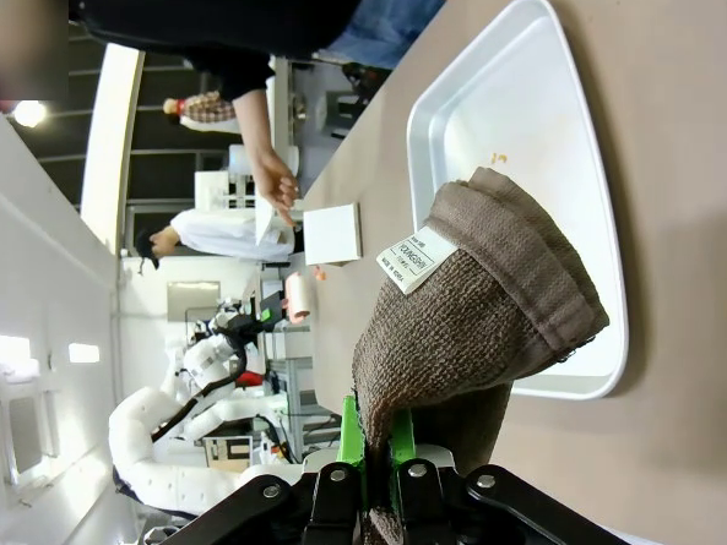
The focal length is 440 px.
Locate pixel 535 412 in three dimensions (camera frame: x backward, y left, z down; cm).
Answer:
(-39.1, -16.4, 13.2)

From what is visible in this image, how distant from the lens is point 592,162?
1.044 feet

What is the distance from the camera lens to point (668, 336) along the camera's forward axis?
10.12 inches

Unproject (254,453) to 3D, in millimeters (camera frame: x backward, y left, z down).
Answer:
(-3019, 798, 1320)

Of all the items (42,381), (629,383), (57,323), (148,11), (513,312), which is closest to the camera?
(513,312)

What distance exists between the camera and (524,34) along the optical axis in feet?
1.234

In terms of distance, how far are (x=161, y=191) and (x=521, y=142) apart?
6.012 meters

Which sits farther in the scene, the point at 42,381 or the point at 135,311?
the point at 135,311

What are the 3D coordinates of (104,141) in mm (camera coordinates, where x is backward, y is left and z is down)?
(-5086, 3426, -1773)

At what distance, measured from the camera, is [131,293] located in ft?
18.248

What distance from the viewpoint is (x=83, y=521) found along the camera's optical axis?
2.943 metres

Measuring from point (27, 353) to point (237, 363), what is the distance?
7.939ft

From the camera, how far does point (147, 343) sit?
18.128 feet

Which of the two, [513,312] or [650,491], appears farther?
[650,491]

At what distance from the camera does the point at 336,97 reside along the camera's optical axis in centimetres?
283.7

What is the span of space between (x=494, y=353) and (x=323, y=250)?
0.772 meters

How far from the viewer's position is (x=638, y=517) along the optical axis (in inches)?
10.27

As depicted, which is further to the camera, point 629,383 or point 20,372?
point 20,372

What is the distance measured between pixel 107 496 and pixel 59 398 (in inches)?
59.47

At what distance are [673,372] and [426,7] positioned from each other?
0.649 m

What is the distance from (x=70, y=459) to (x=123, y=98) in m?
4.577

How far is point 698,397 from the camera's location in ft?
0.751

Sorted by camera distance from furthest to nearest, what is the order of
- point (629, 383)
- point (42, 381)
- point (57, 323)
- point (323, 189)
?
point (57, 323) > point (42, 381) > point (323, 189) > point (629, 383)
